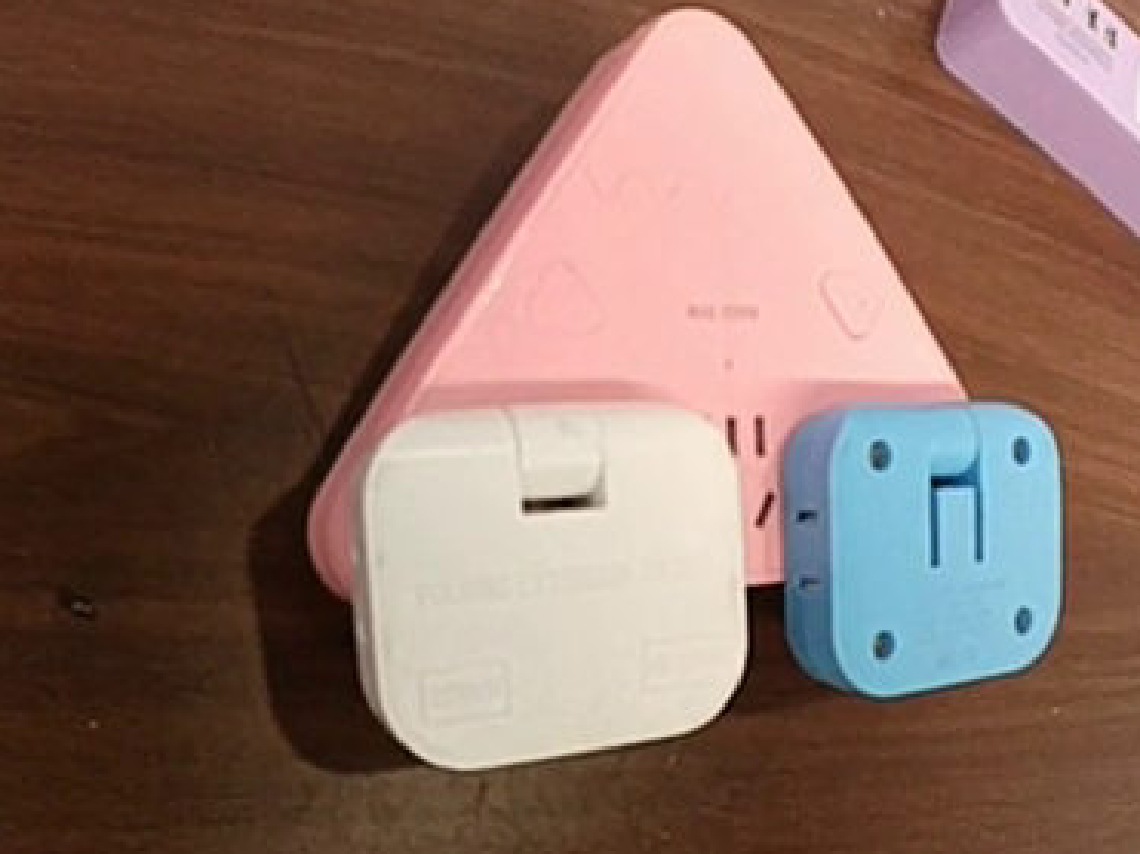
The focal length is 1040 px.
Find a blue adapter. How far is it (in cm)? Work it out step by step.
Position in the image: (926, 563)
Opposite edges: (923, 407), (923, 689)
Apparent size = 689 - 407 = 282 px
Real size: about 5.5 cm
Distance = focal length * real size / apparent size = 1040 * 5.5 / 282 = 20.3 cm
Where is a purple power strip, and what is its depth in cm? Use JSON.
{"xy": [1021, 38], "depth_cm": 25.6}
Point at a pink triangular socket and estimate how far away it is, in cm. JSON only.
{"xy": [680, 253], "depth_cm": 18.7}
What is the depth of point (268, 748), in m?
0.190
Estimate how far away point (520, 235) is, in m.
0.175
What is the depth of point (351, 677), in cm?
19.7
